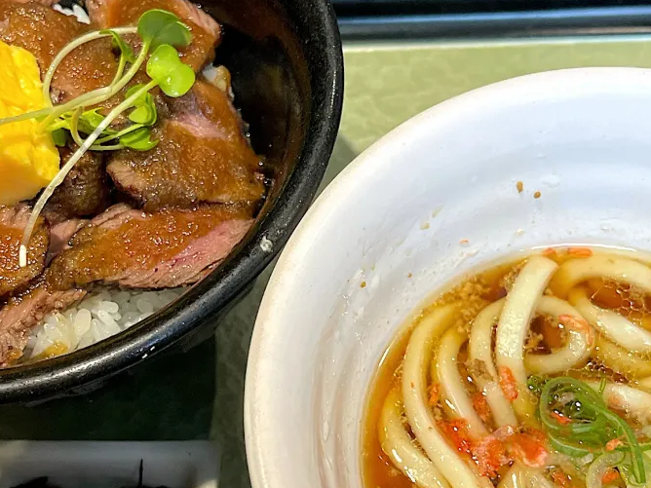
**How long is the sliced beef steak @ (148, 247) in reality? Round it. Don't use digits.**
Six centimetres.

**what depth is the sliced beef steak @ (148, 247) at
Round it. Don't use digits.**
Thirty-four centimetres.

